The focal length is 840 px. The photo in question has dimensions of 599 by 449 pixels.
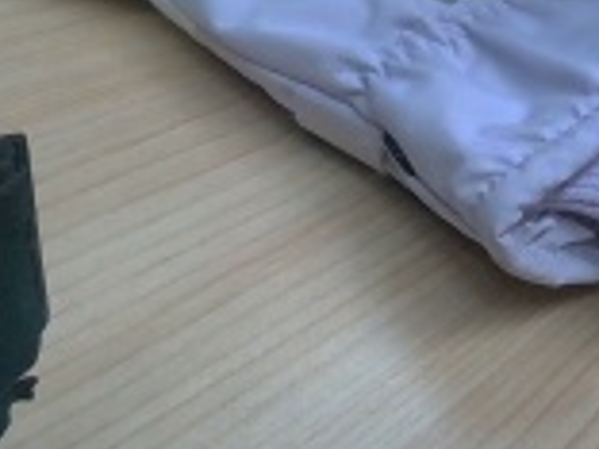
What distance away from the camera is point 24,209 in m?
0.083

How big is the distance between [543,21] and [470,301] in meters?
0.063

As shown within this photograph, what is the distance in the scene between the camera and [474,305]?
6.63 inches

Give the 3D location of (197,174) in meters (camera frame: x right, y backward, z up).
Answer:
(-0.023, -0.196, 0.012)

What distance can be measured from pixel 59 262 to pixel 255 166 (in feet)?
0.162

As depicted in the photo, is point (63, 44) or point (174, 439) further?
point (63, 44)

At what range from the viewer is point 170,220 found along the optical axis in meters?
0.185

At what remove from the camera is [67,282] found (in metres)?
0.172

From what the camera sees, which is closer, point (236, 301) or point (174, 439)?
point (174, 439)

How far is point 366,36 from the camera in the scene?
189 mm

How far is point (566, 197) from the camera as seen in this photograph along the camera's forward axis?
0.151 meters

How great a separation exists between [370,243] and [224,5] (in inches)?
2.86

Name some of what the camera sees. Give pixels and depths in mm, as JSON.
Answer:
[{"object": "grey-and-lilac glove", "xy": [397, 36], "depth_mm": 186}]

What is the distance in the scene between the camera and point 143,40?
0.238m

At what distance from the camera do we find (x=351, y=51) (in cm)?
18.6

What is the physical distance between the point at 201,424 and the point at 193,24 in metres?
0.111

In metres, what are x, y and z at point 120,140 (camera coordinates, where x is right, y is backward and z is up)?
(-0.043, -0.205, 0.021)

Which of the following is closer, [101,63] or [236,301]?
[236,301]
